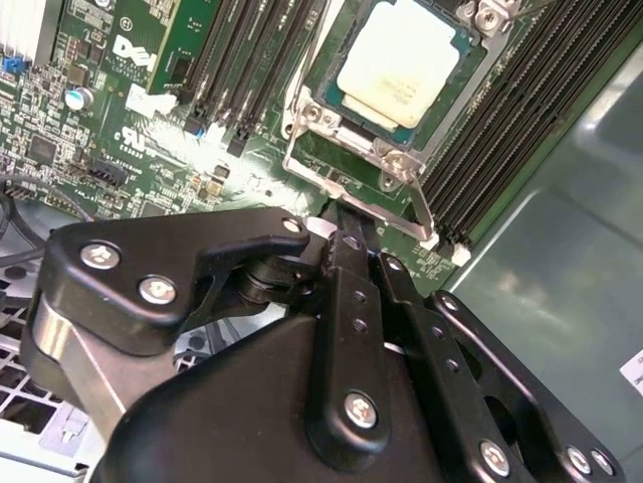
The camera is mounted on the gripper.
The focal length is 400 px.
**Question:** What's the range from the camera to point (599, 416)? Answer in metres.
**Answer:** About 0.13 metres.

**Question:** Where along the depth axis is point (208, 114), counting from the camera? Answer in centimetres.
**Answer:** About 18 centimetres.

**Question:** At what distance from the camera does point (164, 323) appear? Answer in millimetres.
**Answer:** About 65 millimetres.

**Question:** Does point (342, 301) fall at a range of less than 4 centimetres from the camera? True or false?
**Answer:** False.

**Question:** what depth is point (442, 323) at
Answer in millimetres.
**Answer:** About 100 millimetres.

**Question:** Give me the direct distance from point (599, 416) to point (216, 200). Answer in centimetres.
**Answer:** About 18 centimetres.

